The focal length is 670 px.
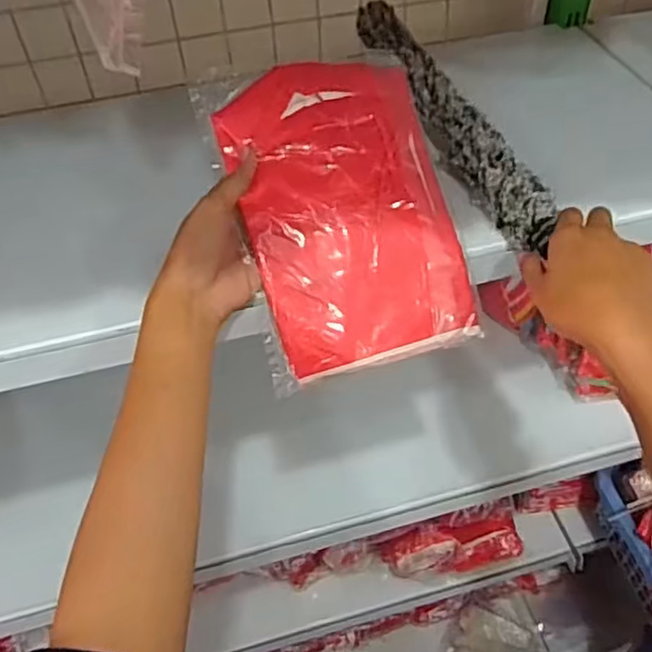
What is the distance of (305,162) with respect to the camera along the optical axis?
0.499 meters

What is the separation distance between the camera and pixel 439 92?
597 mm

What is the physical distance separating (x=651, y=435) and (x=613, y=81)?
18.24 inches

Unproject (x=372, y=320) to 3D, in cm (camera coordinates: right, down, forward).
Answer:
(3.4, -0.4, 49.7)

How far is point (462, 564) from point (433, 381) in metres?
0.319

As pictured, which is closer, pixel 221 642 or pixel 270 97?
pixel 270 97

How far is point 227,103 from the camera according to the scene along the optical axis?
49.6 centimetres

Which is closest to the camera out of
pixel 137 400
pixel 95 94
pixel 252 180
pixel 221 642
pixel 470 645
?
pixel 137 400

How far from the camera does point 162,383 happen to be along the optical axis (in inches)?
16.66

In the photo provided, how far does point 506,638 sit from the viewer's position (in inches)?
47.59

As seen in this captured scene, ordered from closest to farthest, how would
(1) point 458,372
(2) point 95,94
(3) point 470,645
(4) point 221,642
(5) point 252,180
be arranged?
(5) point 252,180
(2) point 95,94
(1) point 458,372
(4) point 221,642
(3) point 470,645

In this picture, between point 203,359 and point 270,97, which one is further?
point 270,97

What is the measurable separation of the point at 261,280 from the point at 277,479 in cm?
37.4

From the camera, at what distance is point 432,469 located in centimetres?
77.9

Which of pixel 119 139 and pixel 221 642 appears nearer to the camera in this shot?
pixel 119 139

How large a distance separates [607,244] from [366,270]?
0.167 metres

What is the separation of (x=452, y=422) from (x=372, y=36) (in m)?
0.442

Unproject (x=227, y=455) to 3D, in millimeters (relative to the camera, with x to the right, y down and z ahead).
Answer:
(-117, 156, 803)

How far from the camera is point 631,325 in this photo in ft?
1.266

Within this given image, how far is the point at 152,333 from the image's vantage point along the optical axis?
1.438 feet

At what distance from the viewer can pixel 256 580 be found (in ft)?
3.446

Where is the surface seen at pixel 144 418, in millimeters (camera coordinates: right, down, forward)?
(-110, 57, 408)

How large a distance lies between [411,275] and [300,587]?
2.277 ft
